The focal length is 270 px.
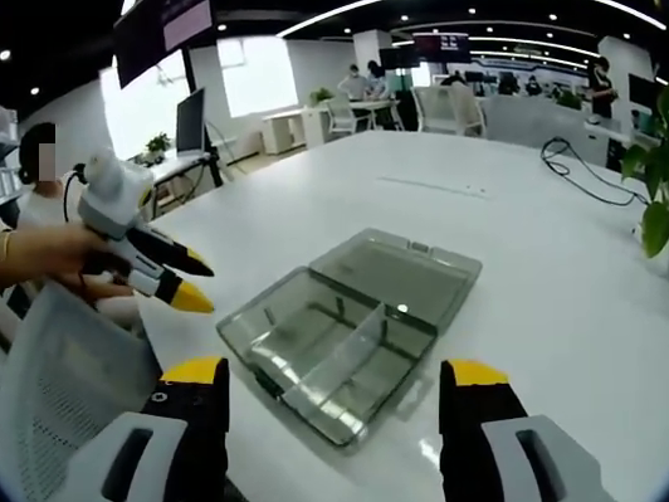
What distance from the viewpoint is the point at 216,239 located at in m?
0.476

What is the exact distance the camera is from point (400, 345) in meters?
0.227

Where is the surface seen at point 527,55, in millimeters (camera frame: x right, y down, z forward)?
(4275, -4260, 3456)

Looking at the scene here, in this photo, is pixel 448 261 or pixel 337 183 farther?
pixel 337 183

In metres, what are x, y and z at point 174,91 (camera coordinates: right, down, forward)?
(-2.770, -2.724, 3.350)

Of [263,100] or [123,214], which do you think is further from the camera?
[263,100]

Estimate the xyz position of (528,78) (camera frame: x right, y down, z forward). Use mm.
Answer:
(4202, -3676, 3652)

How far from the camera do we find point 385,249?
320mm

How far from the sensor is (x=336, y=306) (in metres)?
0.273

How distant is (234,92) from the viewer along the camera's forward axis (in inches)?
163.42

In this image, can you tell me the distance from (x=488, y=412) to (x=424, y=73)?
5113 millimetres

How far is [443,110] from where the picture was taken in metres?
1.800

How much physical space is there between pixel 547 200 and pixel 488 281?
321mm

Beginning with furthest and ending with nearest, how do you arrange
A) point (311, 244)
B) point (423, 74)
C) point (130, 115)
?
point (423, 74) → point (130, 115) → point (311, 244)

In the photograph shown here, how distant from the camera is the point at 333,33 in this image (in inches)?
179.49

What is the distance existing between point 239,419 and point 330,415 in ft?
0.260

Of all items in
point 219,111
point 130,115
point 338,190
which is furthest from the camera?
point 219,111

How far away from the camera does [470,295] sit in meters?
0.268

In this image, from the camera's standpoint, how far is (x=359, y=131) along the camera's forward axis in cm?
339.4

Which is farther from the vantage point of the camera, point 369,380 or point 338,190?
point 338,190

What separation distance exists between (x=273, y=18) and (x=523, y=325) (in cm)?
584.6

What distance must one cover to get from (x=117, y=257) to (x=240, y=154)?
16.676ft

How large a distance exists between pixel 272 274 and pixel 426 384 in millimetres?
243
